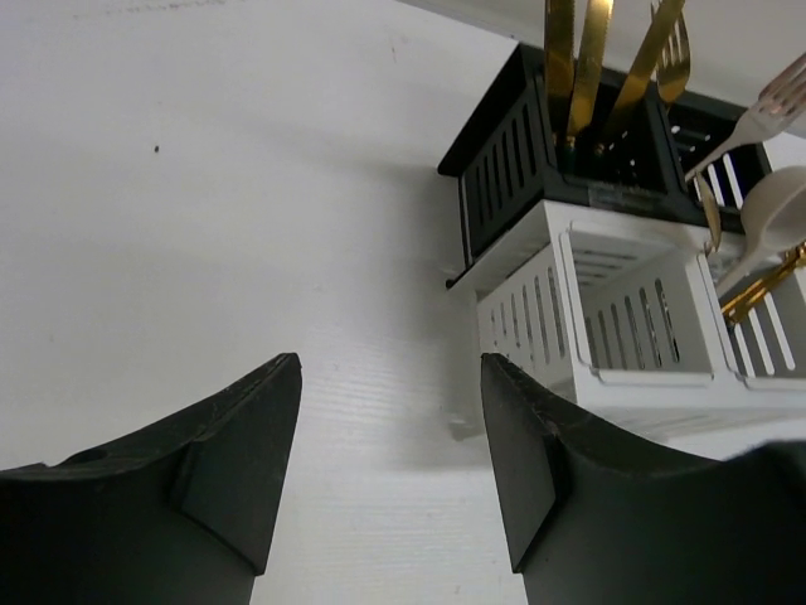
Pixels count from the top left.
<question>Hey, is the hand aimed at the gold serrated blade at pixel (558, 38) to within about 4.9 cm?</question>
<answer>no</answer>
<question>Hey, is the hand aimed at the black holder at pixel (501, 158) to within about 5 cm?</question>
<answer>no</answer>
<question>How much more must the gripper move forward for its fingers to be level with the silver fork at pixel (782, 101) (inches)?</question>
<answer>8.8 in</answer>
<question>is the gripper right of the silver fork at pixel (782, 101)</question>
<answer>no</answer>
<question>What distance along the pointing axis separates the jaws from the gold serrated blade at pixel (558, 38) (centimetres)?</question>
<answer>20.4 cm</answer>
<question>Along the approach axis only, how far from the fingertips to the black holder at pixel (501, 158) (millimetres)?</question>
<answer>195 mm</answer>
